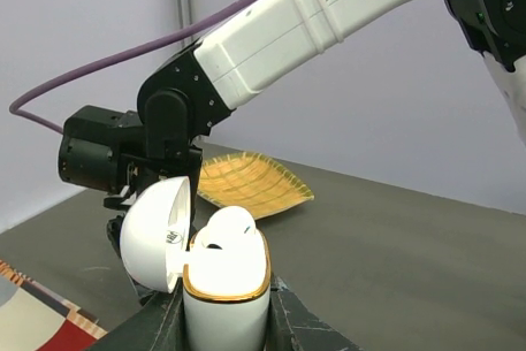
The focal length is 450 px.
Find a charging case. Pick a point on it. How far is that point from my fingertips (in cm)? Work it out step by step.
Where the fingertips would meet: pixel (227, 285), depth ~ 14.9 cm
Charging case: pixel (222, 266), depth ~ 11.4 cm
Ahead = object depth - fingertip depth = 11.4 - 14.9 = -3.5 cm
Right of the fingertips ~ -0.1 cm
Down from the fingertips ~ -0.9 cm
Distance = sqrt(ahead**2 + right**2 + down**2) = sqrt((-3.5)**2 + (-0.1)**2 + (-0.9)**2) = 3.6 cm
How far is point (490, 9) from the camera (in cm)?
27.7
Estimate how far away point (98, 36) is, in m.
0.788
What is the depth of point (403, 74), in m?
0.735
